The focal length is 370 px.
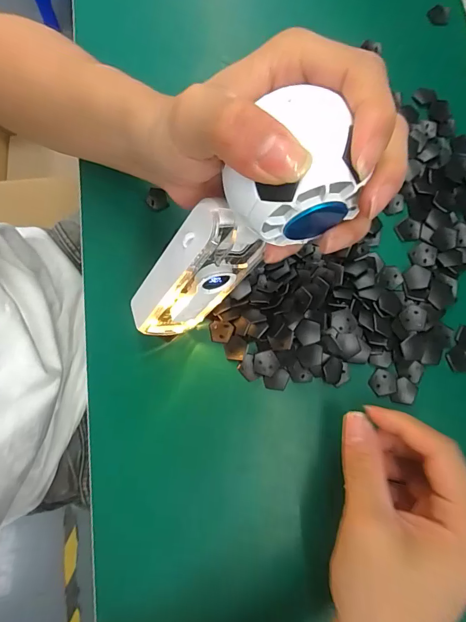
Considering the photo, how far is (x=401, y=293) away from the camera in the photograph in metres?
0.275

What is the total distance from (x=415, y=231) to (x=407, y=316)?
0.070 m

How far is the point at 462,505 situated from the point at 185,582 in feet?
0.657

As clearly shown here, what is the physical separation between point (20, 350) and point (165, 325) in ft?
0.439

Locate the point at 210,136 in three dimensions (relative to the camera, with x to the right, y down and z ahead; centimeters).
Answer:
(-0.8, -6.1, 12.8)

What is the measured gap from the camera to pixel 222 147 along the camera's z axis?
5.00 inches

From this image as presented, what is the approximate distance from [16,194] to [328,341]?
91.2 cm

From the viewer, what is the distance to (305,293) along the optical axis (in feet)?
0.860

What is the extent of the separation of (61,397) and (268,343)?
25.4 cm

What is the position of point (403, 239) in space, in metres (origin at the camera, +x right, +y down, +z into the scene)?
(0.132, -0.055, 0.284)

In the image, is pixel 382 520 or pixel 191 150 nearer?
pixel 191 150

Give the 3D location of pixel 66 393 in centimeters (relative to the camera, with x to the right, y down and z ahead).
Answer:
(-17.9, 8.9, 39.7)

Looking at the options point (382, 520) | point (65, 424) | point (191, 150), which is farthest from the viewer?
point (65, 424)

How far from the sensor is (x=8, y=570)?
2.988 ft

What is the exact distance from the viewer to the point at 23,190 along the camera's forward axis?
89.1 centimetres

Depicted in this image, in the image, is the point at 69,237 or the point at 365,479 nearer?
the point at 365,479

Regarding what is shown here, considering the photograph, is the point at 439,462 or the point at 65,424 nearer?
the point at 439,462

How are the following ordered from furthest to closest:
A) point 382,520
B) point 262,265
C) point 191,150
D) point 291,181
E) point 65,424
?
point 65,424 → point 262,265 → point 382,520 → point 191,150 → point 291,181

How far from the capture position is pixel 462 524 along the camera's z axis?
0.561ft

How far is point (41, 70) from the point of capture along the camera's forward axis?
25.1cm

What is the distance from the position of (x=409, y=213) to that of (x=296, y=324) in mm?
128

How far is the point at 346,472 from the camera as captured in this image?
0.200m

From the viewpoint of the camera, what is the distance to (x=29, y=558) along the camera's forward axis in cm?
92.5
